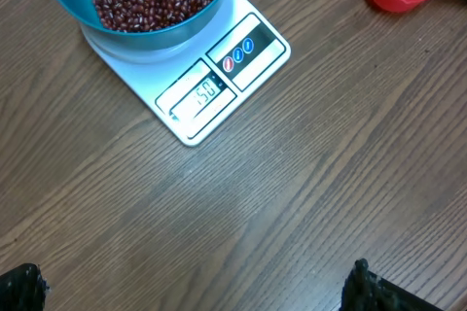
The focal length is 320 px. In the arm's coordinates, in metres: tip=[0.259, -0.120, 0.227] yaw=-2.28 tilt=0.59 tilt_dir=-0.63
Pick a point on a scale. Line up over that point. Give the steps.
Scale: pixel (193, 79)
Where the gripper would land: (207, 232)
Offset right in the image ~ -0.016 m
Offset up in the image ~ 0.157 m
Image right, in the arm's axes = (cos(yaw), sin(yaw)) = (cos(-2.28), sin(-2.28)) = (-0.651, -0.759)
Image up, in the arm's axes = (-sin(yaw), cos(yaw)) = (0.759, -0.651)
Move = offset right * image right + offset up * image up = -0.016 * (-0.651, -0.759) + 0.157 * (0.759, -0.651) = (0.130, -0.090) m
New position = tip + move = (0.259, -0.120) + (0.130, -0.090) = (0.389, -0.210) m
Length of the move = sqrt(0.130**2 + (-0.090)**2) = 0.158 m
Lined up to begin with (within 0.02 m)? 0.158 >= 0.02, so no
